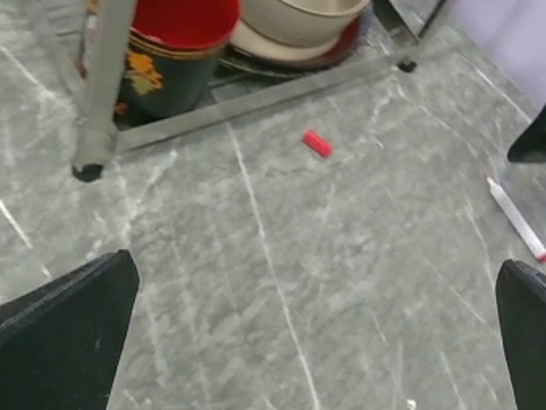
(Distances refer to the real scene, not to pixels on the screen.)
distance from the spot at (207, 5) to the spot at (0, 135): 18.9 cm
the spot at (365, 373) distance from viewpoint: 49.6 cm
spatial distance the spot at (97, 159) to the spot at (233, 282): 14.2 cm
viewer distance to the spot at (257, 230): 53.6 cm
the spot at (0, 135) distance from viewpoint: 50.7 cm
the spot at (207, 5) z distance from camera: 49.8 cm
